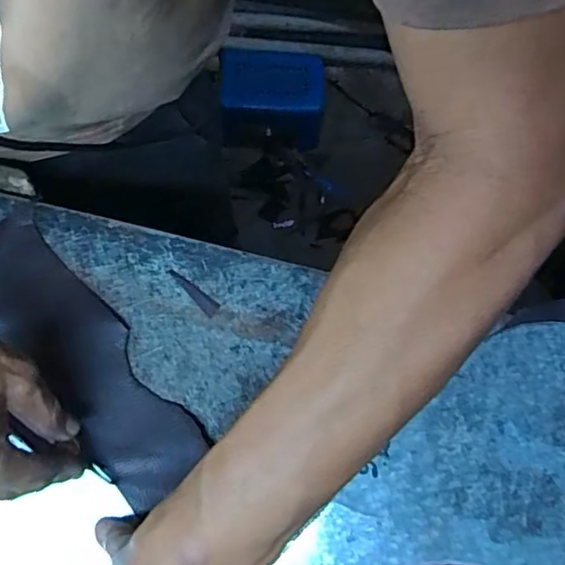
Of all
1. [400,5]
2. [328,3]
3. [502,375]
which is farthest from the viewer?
[328,3]

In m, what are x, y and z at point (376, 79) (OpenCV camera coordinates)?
(0.259, -0.560, 1.546)

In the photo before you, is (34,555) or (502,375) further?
(502,375)

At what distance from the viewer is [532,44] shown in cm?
17.1

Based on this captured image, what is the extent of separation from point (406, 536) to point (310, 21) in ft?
4.670

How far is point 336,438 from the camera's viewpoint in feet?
0.738

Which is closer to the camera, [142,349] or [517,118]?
[517,118]

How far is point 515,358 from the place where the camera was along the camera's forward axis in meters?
0.398

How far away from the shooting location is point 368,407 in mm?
219

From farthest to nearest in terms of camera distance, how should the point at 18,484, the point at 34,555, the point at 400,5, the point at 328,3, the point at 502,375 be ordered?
the point at 328,3
the point at 502,375
the point at 34,555
the point at 18,484
the point at 400,5

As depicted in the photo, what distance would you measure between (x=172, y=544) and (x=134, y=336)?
17.8cm

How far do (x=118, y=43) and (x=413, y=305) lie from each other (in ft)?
0.634

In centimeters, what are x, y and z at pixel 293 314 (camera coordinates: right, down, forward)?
(0.8, 2.3, 40.2)

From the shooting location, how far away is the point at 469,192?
0.652ft

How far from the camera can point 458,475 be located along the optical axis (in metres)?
0.383

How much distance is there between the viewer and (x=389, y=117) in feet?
5.028

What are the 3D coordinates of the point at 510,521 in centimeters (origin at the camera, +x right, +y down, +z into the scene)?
(15.2, 16.0, 37.5)

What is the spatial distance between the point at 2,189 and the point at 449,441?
1.218 feet

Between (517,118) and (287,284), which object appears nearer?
(517,118)

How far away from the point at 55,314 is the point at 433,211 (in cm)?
28.4

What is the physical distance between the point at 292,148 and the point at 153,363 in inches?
43.88

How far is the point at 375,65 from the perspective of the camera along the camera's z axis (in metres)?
1.537

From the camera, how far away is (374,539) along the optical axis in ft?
1.214
